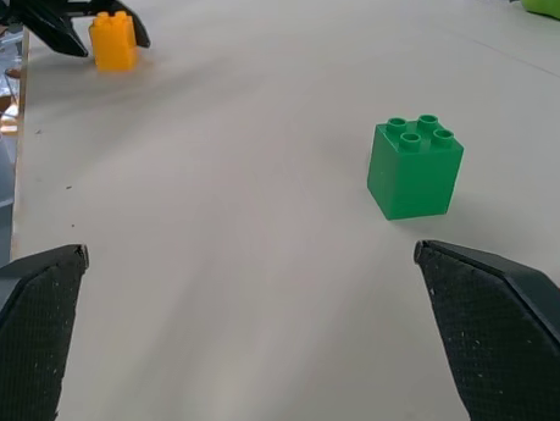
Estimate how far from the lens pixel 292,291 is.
21.0cm

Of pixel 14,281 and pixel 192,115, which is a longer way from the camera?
pixel 192,115

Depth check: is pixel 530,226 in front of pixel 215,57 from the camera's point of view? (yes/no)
yes

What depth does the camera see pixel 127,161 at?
30.2cm

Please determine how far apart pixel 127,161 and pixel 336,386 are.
20.0cm

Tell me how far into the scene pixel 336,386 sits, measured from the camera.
17.2cm

